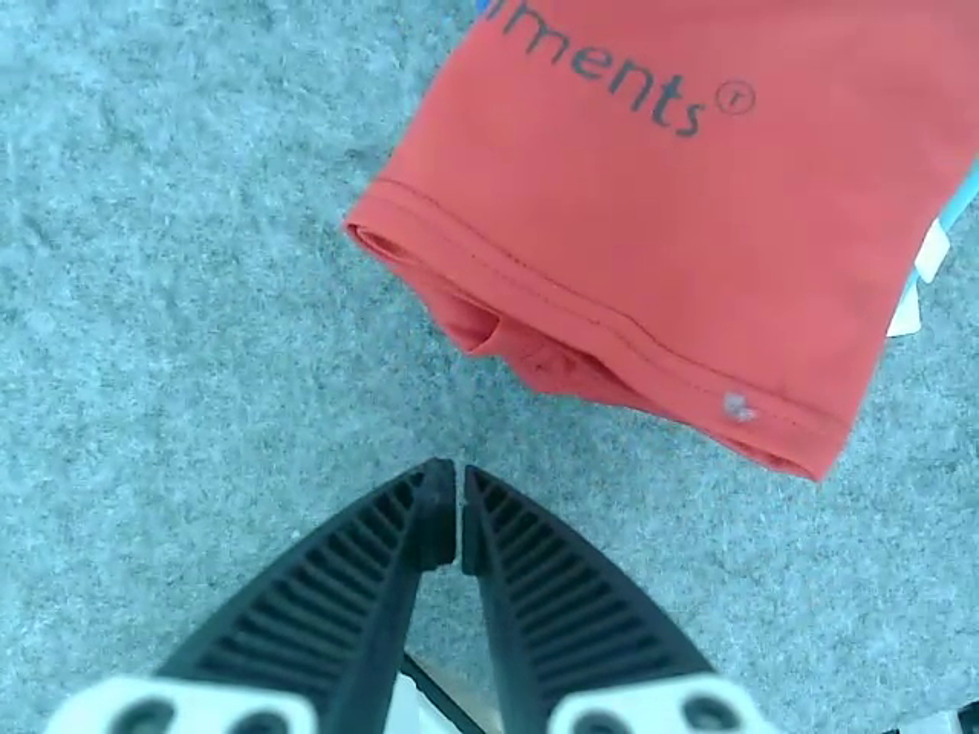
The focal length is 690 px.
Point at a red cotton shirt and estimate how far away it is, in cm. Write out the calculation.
Position in the image: (664, 205)
Edge pixels: (451, 55), (911, 266)
Apparent span = √((911 − 451)² + (266 − 55)²) = 506 px
Real span ≈ 14.3 cm
Depth = focal length × real span ÷ apparent span = 690 × 14.3 ÷ 506 = 19.5 cm
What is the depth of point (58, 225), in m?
0.24
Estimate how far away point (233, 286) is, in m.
0.25
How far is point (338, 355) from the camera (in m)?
0.25
